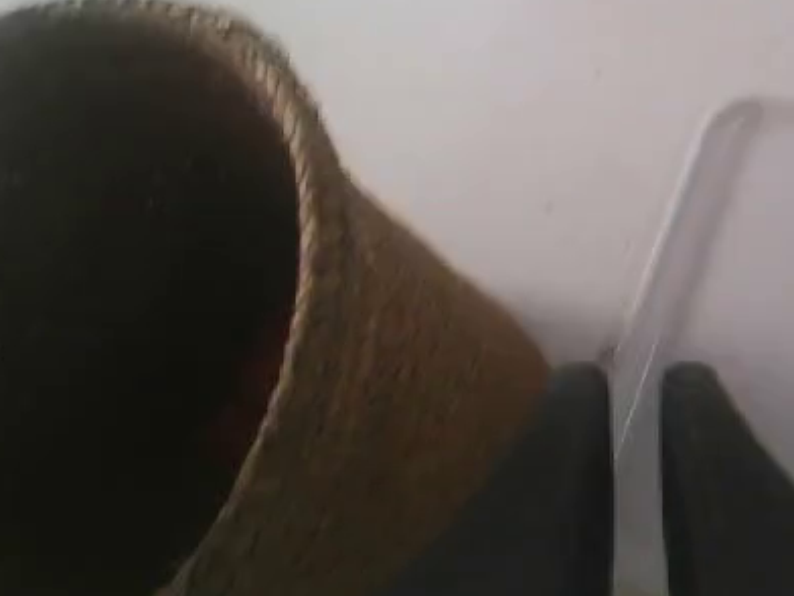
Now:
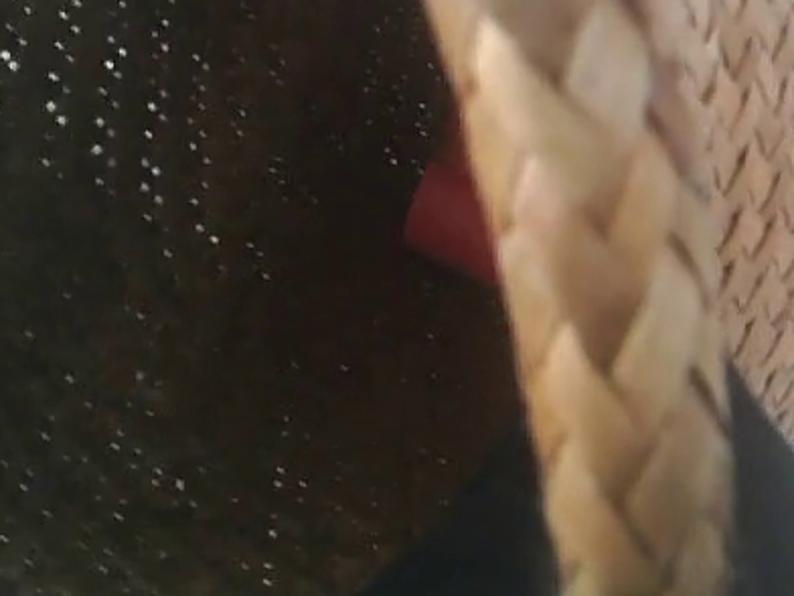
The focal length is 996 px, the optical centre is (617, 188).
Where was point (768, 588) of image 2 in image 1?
on the gripper
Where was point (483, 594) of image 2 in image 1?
on the gripper
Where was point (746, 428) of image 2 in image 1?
on the gripper
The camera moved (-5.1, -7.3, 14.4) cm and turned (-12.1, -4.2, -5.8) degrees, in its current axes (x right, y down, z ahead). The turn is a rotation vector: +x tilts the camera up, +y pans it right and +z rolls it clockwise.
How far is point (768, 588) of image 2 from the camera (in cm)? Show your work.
Same point in image 1: it moves with the camera, so can't triangulate
Estimated depth ≈ 7.4 cm
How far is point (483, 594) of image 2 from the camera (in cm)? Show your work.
Same point in image 1: it moves with the camera, so can't triangulate
Estimated depth ≈ 7.2 cm
